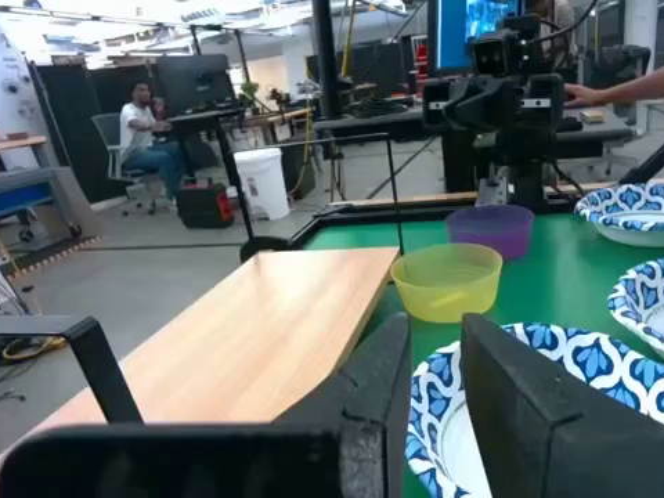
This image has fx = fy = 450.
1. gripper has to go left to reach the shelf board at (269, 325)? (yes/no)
yes
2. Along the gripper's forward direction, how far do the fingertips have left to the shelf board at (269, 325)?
287 millimetres
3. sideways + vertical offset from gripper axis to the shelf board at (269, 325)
left 134 millimetres; down 158 millimetres
